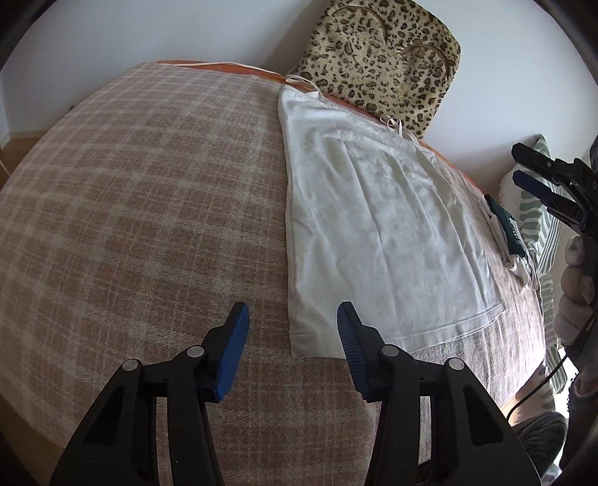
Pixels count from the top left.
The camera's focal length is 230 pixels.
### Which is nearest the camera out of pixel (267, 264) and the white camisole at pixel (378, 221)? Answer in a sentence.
Out of pixel (267, 264) and the white camisole at pixel (378, 221), closest to the camera is pixel (267, 264).

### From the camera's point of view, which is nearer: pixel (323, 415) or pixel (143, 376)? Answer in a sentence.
Between pixel (323, 415) and pixel (143, 376), the one that comes first in depth is pixel (143, 376).

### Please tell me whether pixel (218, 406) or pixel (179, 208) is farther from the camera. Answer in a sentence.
When pixel (218, 406) and pixel (179, 208) are compared by camera distance, the farther is pixel (179, 208).

